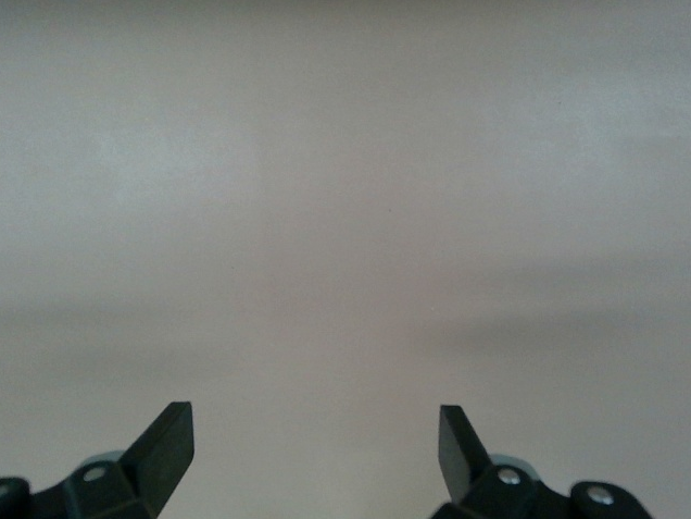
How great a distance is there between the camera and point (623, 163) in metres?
0.512

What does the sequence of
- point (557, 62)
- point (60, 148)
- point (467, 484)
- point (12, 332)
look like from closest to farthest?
point (467, 484), point (557, 62), point (60, 148), point (12, 332)

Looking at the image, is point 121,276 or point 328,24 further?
point 121,276

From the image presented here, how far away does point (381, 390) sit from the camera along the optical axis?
0.566 m

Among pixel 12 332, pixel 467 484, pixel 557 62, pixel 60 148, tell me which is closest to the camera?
pixel 467 484

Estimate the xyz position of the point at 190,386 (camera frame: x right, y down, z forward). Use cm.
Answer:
(-21.3, 17.5, 57.7)

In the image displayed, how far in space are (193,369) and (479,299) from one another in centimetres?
39.4

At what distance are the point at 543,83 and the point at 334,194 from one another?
0.286 metres

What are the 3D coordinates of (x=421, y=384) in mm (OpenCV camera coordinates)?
(101, 168, 562)

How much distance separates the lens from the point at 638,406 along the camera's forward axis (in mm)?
554

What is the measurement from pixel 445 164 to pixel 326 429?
1.267 feet

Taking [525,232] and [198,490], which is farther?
[198,490]

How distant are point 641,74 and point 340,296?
0.452 m

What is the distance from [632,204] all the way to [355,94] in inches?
14.57

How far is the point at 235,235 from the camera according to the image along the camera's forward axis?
54.3 centimetres

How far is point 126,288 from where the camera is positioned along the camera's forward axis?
0.559 m

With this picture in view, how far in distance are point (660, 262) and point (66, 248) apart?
0.769 metres

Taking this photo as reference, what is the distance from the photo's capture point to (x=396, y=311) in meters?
0.549

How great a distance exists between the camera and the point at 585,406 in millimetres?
557

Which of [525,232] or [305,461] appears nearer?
[525,232]

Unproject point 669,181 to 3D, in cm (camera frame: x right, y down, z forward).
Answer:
(40.1, -9.7, 51.3)

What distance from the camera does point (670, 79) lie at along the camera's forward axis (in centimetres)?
49.6

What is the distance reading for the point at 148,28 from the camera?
50.5 cm
